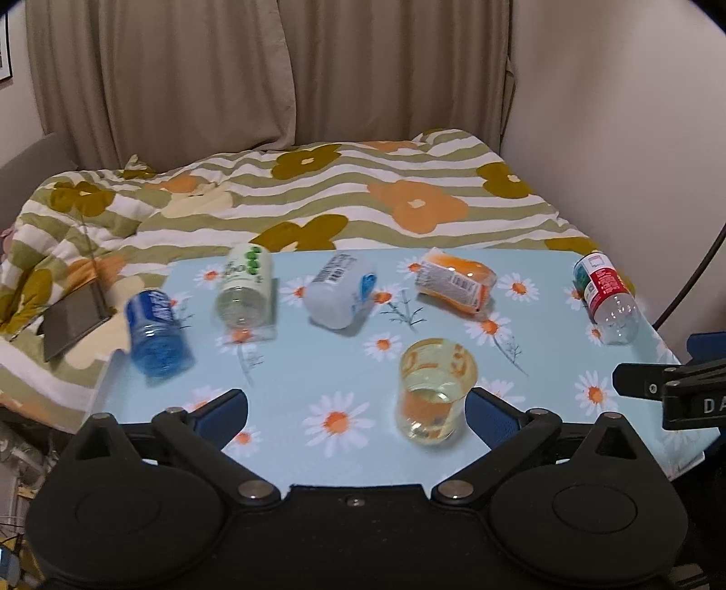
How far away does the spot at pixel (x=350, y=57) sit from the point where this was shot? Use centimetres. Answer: 111.5 centimeters
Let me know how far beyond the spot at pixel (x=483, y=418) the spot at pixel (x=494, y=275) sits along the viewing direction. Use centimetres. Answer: 22.9 centimeters
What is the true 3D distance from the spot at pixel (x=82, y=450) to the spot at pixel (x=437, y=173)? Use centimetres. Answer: 116.8 centimeters
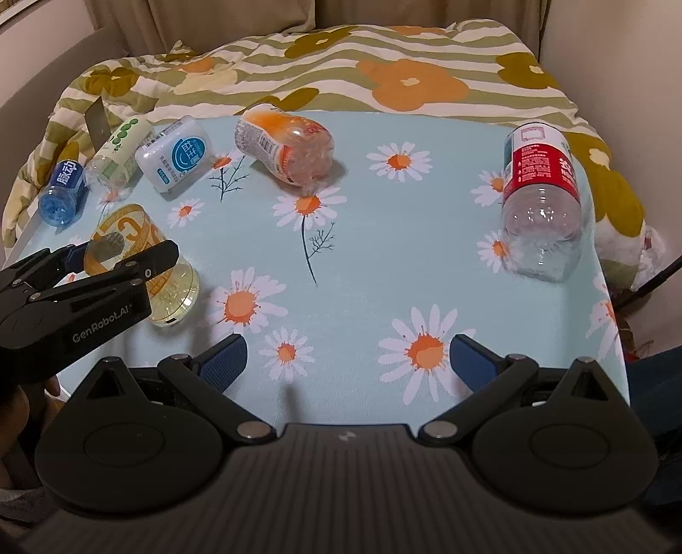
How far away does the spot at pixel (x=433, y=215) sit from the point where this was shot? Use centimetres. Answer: 24.2 centimeters
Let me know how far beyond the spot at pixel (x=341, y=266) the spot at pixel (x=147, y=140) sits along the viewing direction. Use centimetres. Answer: 10.7 centimeters
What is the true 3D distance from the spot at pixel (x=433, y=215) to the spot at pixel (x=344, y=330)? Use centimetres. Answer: 11.5 centimeters
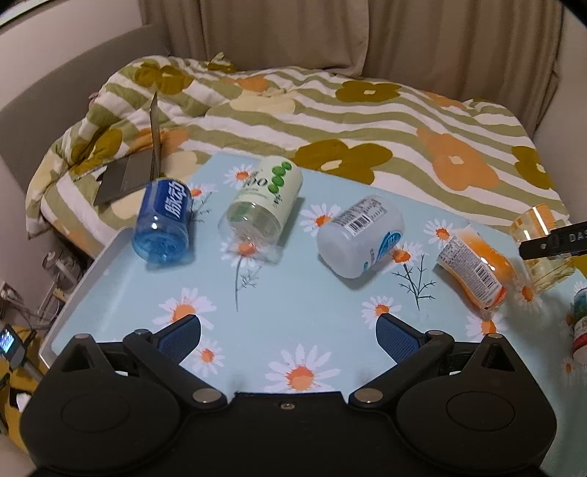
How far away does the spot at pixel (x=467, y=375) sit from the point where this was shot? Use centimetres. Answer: 6.1 centimeters
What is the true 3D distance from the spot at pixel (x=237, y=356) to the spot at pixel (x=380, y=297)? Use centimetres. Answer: 14.6 centimeters
